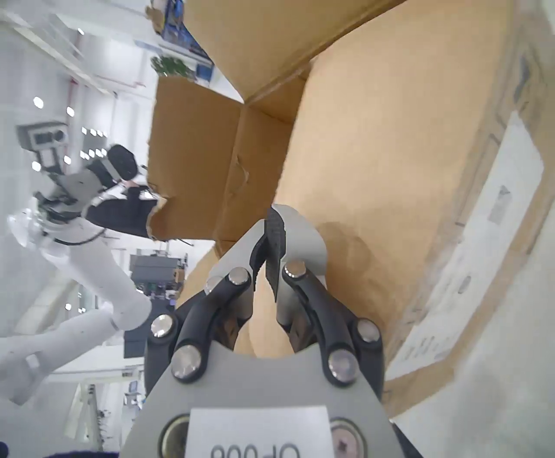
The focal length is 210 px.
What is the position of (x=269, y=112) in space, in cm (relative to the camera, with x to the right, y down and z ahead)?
(-0.3, -15.9, 30.4)

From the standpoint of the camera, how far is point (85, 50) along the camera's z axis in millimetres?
5596

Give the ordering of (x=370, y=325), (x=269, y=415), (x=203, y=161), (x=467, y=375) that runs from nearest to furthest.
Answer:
(x=269, y=415) < (x=370, y=325) < (x=467, y=375) < (x=203, y=161)

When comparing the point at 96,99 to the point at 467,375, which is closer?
the point at 467,375

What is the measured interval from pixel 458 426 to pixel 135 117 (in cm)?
887.8

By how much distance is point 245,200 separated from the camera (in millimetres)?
348

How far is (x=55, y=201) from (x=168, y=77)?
246mm

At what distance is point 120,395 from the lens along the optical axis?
4.87 metres

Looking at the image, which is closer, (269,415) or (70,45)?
(269,415)

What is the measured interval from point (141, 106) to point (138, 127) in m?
0.71

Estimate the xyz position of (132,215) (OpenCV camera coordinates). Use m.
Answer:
(-1.061, -0.038, 1.587)

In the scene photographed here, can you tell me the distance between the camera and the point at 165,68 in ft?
18.95

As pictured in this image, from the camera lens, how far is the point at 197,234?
341 millimetres

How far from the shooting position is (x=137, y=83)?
254.82 inches

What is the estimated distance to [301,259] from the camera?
0.287 ft

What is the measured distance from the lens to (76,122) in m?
6.19

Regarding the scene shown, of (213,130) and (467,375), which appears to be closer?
(467,375)

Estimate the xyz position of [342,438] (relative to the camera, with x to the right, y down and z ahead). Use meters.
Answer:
(0.017, 0.051, 0.045)

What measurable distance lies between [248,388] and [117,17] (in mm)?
7381

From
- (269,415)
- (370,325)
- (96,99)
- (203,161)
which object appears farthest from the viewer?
(96,99)

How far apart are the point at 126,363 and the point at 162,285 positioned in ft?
6.67

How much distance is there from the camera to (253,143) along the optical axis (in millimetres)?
322

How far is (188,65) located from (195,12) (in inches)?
287.56
